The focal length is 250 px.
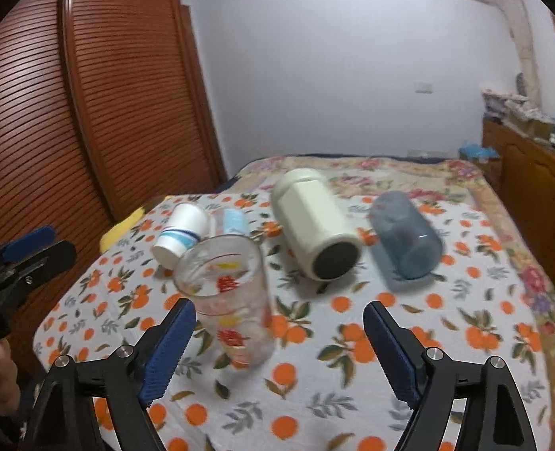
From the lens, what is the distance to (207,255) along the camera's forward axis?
18.1 centimetres

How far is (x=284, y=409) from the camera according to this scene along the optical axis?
0.152 metres

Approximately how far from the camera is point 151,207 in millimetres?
683

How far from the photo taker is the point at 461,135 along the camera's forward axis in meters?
1.586

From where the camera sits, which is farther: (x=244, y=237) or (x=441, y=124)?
(x=441, y=124)

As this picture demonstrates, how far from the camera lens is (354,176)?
1.132 m

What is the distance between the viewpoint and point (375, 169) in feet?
3.860

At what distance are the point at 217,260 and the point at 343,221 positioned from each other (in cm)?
13.0

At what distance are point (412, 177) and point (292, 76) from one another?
4.581 feet

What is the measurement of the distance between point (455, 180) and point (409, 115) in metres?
1.048

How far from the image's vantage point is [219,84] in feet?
6.648

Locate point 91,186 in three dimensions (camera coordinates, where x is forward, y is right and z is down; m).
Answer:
(0.692, -0.673, -0.147)

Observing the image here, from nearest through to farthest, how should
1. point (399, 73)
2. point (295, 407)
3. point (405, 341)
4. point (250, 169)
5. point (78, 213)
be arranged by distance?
point (405, 341)
point (295, 407)
point (78, 213)
point (250, 169)
point (399, 73)

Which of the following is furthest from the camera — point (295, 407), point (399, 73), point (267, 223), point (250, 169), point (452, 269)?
point (399, 73)

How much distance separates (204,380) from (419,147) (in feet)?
7.381

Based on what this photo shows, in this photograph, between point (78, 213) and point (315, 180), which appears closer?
point (315, 180)

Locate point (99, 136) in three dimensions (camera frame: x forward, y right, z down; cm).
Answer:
(66.7, -63.8, -32.9)

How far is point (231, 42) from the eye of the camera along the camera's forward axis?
5.730 ft

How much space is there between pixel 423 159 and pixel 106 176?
63.57 inches

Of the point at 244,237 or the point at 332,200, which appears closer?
the point at 244,237

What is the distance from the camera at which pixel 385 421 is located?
126 mm

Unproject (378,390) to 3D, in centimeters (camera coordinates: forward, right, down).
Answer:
(15.0, 8.0, 13.1)

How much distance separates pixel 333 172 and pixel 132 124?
0.971 m
